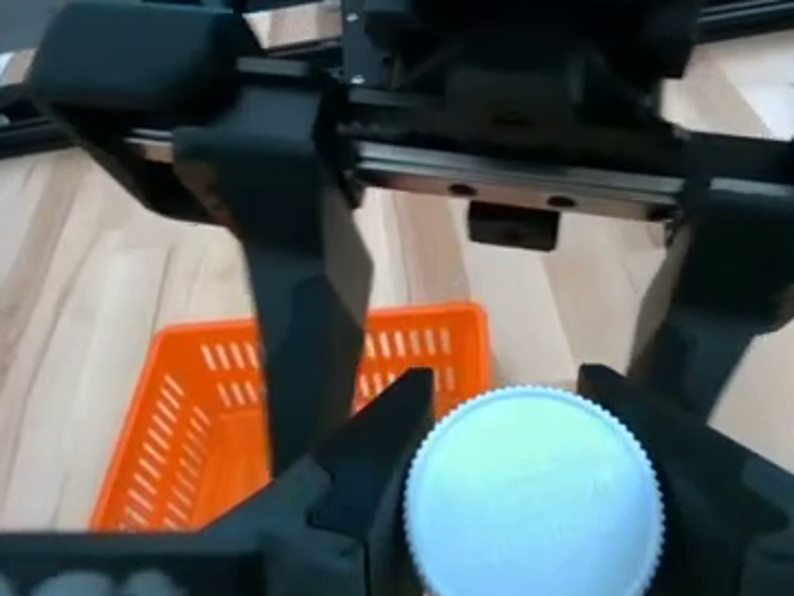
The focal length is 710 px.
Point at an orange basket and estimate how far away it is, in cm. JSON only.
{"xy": [188, 469], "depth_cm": 32.2}
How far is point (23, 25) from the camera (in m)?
2.711
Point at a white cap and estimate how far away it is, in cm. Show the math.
Position in the image: (535, 509)
Endpoints: (405, 517), (663, 517)
Size in pixels = 663 - 405 = 258 px
Physical size ~ 2.6 cm
Depth = focal length * physical size / size in pixels = 710 * 2.6 / 258 = 7.2 cm
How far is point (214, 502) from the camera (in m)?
0.323
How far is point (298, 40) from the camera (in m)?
0.623
